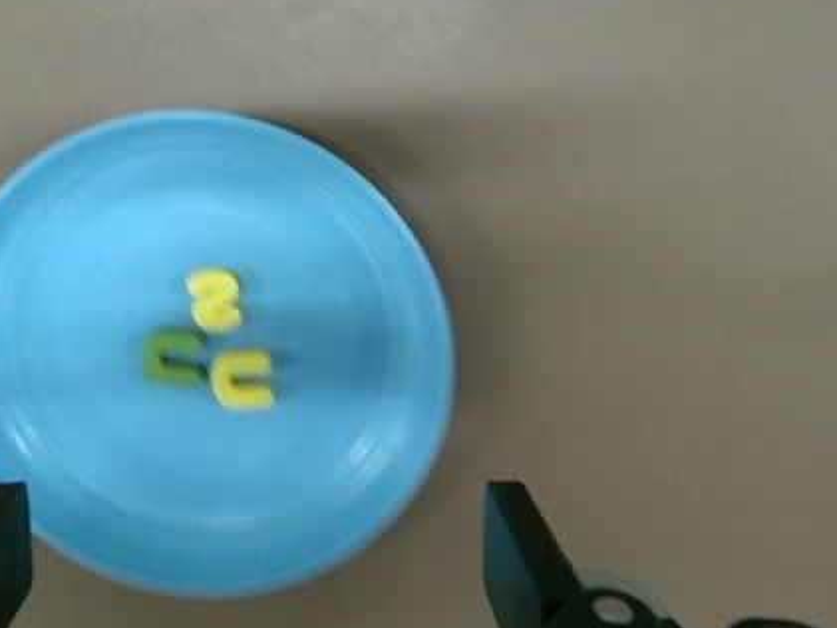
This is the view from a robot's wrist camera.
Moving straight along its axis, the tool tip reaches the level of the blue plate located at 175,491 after 15 centimetres.
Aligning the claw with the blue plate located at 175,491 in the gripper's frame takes 5 centimetres left and 7 centimetres down.
